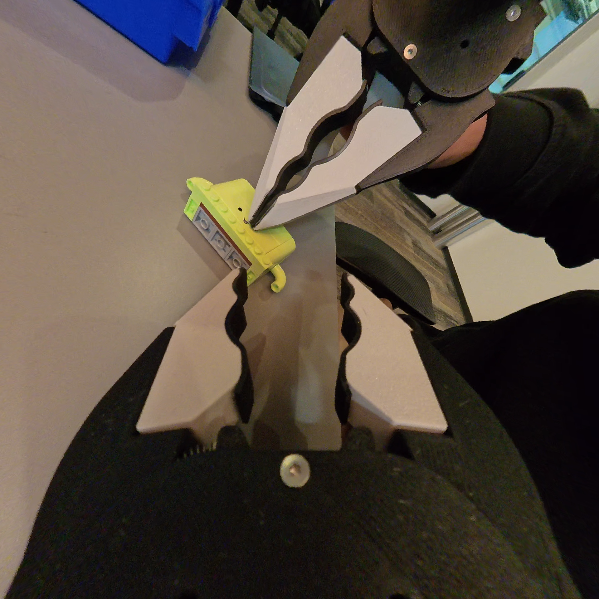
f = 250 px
What distance separates point <364, 332> from the camera?
A: 1.0 cm
B: 2.0 cm
C: 4.3 cm
D: 9.1 cm
=> D
What distance separates point <305, 158> from the camera?
A: 122.4 cm
B: 29.1 cm
C: 59.7 cm
D: 14.2 cm
=> D
What distance separates point <12, 96> from the camera?
A: 13.2 cm
B: 6.8 cm
=> A
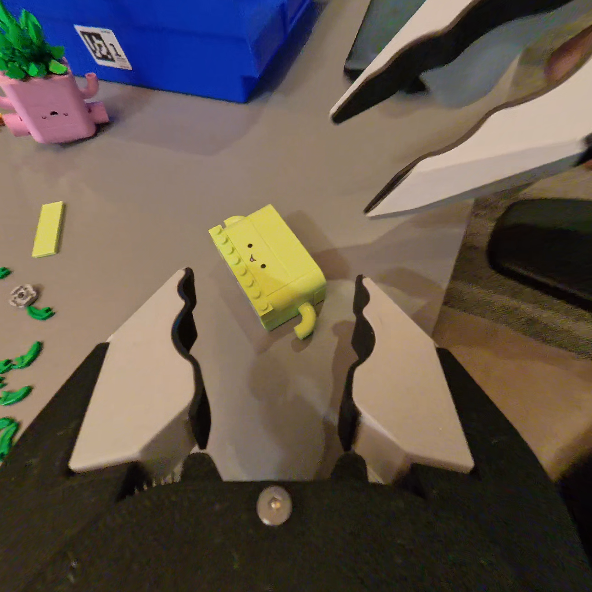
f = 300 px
What distance separates point <380, 462> from the camera?
A: 14.3 cm
B: 6.9 cm
=> B
What distance separates point <225, 274> from the camera?
A: 19.1 cm
B: 32.1 cm
=> A
What distance separates point <52, 335> from the camera?
A: 37.6 cm
B: 17.7 cm
C: 8.4 cm
=> B
